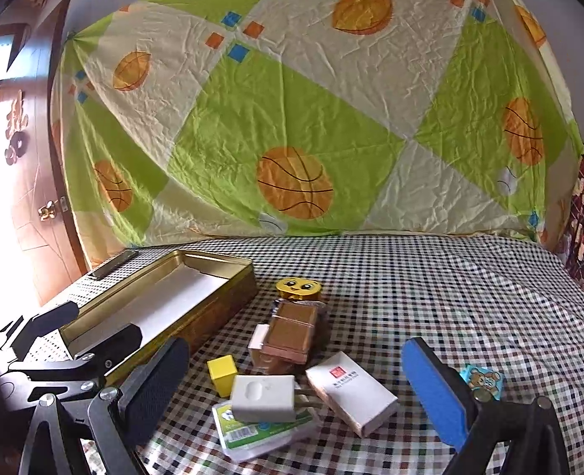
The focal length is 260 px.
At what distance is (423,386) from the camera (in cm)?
7.9

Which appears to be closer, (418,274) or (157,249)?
(418,274)

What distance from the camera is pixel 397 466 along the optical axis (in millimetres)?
120

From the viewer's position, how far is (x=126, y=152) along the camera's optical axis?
56.2 cm

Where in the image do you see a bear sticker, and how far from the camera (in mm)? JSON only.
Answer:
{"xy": [482, 380], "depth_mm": 146}

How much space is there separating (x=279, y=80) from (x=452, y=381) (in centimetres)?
53.3

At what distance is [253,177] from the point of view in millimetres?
529

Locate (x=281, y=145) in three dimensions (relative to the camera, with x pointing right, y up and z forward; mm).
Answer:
(-20, 185, 495)

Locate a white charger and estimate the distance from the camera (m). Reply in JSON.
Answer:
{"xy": [262, 397], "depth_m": 0.159}

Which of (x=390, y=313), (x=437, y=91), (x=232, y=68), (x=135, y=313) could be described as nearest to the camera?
(x=390, y=313)

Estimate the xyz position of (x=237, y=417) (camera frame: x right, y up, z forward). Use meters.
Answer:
(-0.041, -0.131, 0.153)

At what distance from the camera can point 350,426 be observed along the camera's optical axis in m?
0.159

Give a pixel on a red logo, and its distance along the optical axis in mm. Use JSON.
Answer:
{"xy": [337, 371], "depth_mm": 198}

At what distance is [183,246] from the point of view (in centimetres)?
63.7

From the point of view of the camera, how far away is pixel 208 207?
59.6 centimetres

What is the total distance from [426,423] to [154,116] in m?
0.720

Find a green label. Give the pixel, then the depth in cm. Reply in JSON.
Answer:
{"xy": [266, 432], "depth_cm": 14.8}

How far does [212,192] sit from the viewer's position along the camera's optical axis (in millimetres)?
569

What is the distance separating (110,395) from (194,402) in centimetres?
17.9

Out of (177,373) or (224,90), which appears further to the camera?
(224,90)

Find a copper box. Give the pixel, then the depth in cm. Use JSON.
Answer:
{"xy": [292, 332], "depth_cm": 22.9}

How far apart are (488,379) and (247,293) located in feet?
1.045
